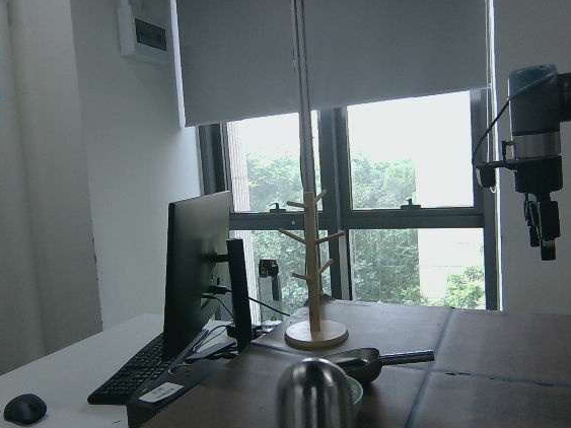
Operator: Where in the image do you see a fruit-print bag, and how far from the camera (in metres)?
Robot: not in frame
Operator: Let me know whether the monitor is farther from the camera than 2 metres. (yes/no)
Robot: no
